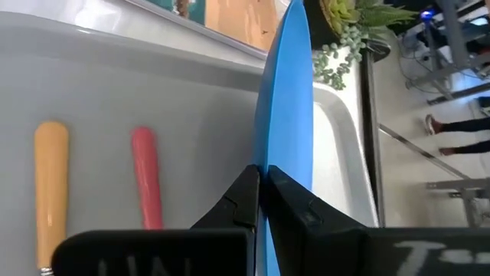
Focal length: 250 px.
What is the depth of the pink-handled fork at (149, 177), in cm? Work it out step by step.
Real span ≈ 1.7 cm
Edges: (136, 179), (157, 177)
Apparent span = √((157 - 136)² + (179 - 177)²) = 21 px
Depth = focal length · real span / apparent span = 250 · 1.7 / 21 = 20.2 cm
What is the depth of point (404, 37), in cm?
327.7
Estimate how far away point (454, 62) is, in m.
2.770
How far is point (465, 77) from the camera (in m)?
3.327
